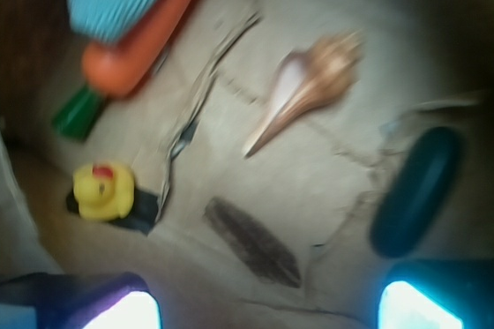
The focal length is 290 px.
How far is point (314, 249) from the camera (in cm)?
16.6
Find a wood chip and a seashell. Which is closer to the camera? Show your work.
Wood chip: pixel (252, 242), depth ≈ 16.6 cm
Seashell: pixel (309, 85), depth ≈ 14.0 cm
Compare the depths: 14.0 < 16.6
Closer to the camera: seashell
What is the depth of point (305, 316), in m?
0.167
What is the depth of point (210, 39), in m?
0.161
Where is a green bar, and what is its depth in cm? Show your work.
Pixel: (416, 190)
Edge pixels: (381, 256), (453, 130)
Size in the image = sqrt((453 - 381)^2 + (256 - 130)^2) = 145 px
Physical size ≈ 7.4 cm
Distance from the camera = focal length * physical size / size in the image = 290 * 7.4 / 145 = 14.8 cm
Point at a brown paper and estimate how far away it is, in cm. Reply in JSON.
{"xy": [322, 183], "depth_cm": 16.4}
